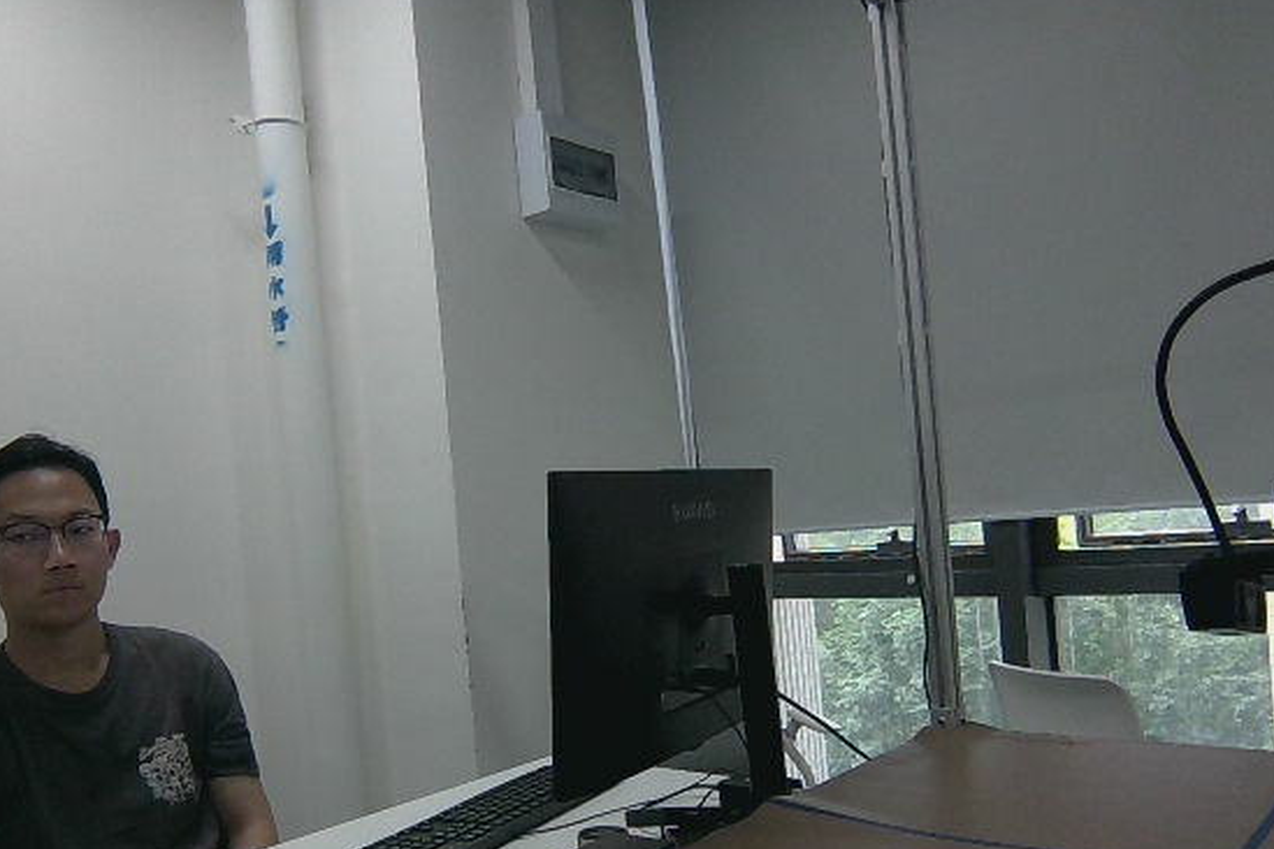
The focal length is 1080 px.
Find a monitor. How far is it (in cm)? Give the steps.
Location: (662, 555)
Endpoints: (663, 472), (669, 759)
Span in the image = √((669 - 663)² + (759 - 472)²) = 287 px
Physical span ≈ 31.7 cm
Distance from the camera = focal length × physical span / span in the image = 1080 × 31.7 / 287 = 119.3 cm
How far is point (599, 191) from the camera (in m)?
2.843
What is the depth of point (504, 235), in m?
2.648
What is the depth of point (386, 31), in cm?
252.2
